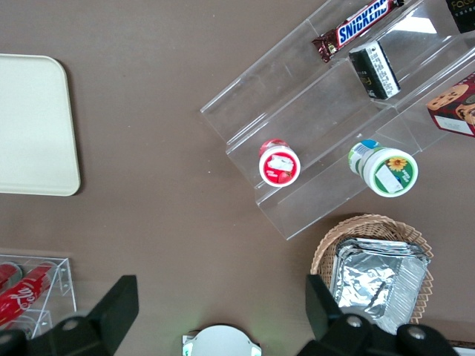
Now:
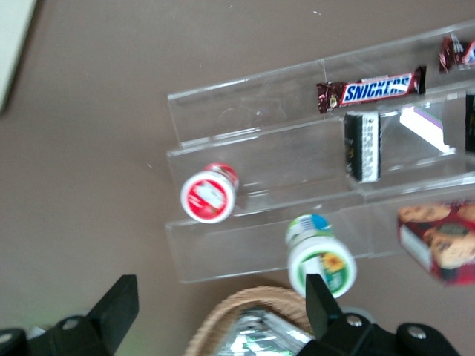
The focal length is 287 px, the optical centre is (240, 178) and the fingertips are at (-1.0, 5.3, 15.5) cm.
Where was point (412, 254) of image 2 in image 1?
[453, 129]
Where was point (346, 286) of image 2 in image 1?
[415, 175]
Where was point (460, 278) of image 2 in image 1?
out of view
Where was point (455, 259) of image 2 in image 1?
out of view
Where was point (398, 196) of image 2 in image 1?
[420, 95]
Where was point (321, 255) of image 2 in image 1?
[386, 162]
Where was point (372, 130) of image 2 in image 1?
[378, 56]
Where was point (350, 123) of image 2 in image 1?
[357, 59]
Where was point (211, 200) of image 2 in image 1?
[283, 167]
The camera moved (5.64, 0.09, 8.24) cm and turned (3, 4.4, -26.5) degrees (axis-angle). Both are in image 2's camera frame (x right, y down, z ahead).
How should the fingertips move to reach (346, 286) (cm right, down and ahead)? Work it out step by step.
Match in image 1: (415, 175)
Lens distortion: small
Corrected for the turn = (415, 175) rotated by (-3, -4.4, 26.5) degrees = (368, 260)
Disparity in y = 260 - 286 = -26 px
Pixels from centre = 260 - 178 = 82 px
Depth = (focal length * move down - pixels from centre * move ahead) / disparity = (287 * 0.09 - 82 * 8.24) / (-26) = (25.83 - 675.68) / (-26) = -649.85 / (-26) = 25.0 cm
Right of the camera = (x - centre x) * depth / focal length = (346 - 240) * 25.0 / 287 = 9.2 cm
Down from the camera = (y - centre y) * depth / focal length = (286 - 178) * 25.0 / 287 = 9.4 cm
Offset = (right, down, depth) - fingertips = (9.2, 9.4, 25.0) - (-1.0, 5.3, 15.5) = (10.2, 4.1, 9.5) cm
Would the fingertips close on that exact spot? no
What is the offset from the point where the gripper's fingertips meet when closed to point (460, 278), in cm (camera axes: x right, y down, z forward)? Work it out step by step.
Match in image 1: out of view, so can't triangulate
Depth by eye ≈ 22.7 cm
Right of the camera ≈ 17.6 cm
Down from the camera ≈ 8.0 cm
Offset = (right, down, depth) - fingertips = (17.6, 8.0, 22.7) - (-1.0, 5.3, 15.5) = (18.6, 2.7, 7.2) cm
Would the fingertips close on that exact spot? no
